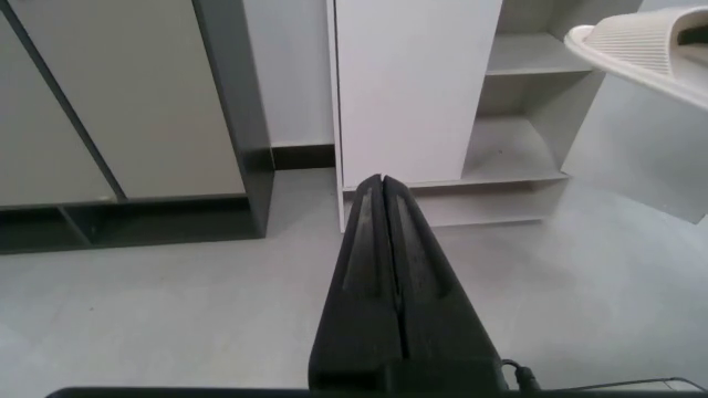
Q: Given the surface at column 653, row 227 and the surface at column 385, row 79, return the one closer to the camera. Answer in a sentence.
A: Between the surface at column 653, row 227 and the surface at column 385, row 79, the one more in the foreground is the surface at column 385, row 79.
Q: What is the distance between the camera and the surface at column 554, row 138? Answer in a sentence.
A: The estimated depth of the surface at column 554, row 138 from the camera is 79.6 cm.
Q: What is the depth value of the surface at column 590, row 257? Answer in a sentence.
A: The photo places the surface at column 590, row 257 at a depth of 79.9 cm.
